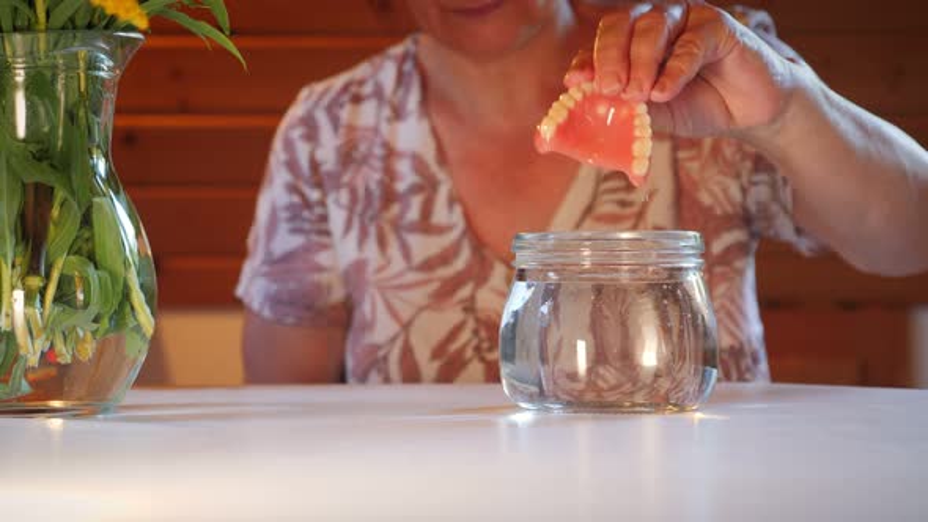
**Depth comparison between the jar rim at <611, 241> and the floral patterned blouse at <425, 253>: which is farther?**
The floral patterned blouse.

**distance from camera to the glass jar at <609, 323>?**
Roughly 103.5 cm.

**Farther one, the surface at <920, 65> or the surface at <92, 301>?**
The surface at <920, 65>.

